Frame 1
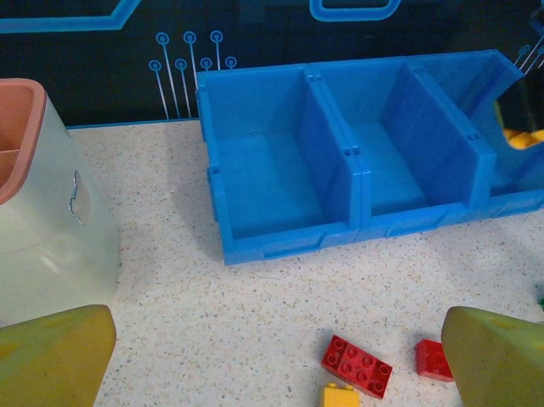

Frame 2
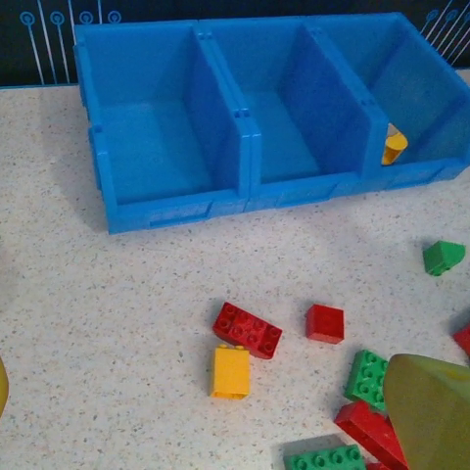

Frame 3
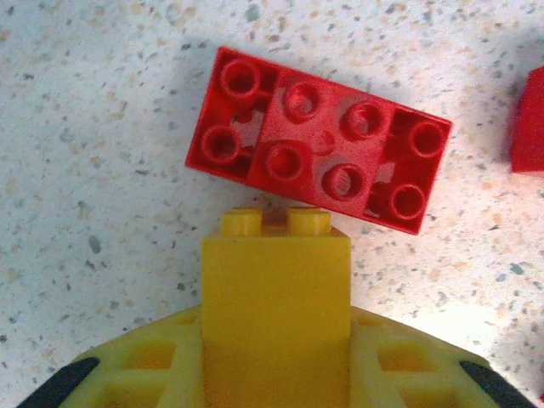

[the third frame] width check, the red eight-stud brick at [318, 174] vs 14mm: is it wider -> Yes
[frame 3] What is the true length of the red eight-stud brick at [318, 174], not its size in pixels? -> Roughly 63mm.
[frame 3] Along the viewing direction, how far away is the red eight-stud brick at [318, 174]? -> I'd say 84mm.
